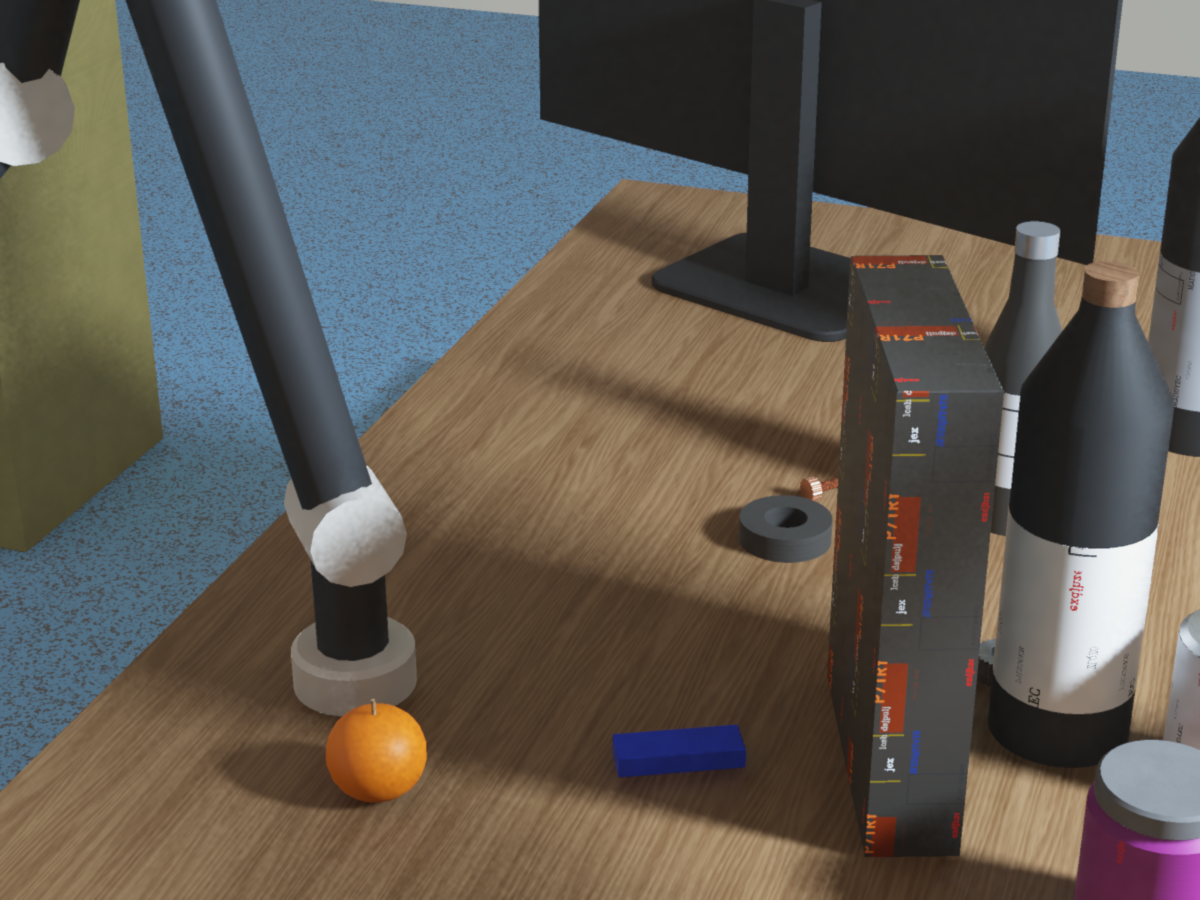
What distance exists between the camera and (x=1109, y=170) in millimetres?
4956

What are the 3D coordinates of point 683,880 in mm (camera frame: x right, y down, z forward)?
(48, 245, 1180)

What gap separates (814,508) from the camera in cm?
153.4

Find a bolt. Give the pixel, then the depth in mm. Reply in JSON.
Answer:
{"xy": [816, 487], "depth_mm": 1572}

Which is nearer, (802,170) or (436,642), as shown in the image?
(436,642)

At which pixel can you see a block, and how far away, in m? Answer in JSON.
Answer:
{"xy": [678, 751], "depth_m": 1.267}

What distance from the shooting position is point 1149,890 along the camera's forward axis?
1.074 m

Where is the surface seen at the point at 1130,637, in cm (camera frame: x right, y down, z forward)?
(31.9, 11.3, 124.5)

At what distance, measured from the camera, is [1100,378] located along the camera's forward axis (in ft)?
3.843

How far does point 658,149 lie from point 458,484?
0.527m

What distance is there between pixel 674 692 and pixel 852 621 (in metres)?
0.162

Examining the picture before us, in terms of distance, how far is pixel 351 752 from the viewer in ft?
3.994

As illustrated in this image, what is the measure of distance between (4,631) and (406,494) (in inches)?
67.56

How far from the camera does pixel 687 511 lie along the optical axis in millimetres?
1570

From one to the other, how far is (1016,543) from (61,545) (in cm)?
239.7

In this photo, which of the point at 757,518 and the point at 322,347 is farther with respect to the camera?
the point at 757,518

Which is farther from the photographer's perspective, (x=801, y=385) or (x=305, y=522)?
(x=801, y=385)

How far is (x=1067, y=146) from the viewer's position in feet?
5.597

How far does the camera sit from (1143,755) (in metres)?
1.104
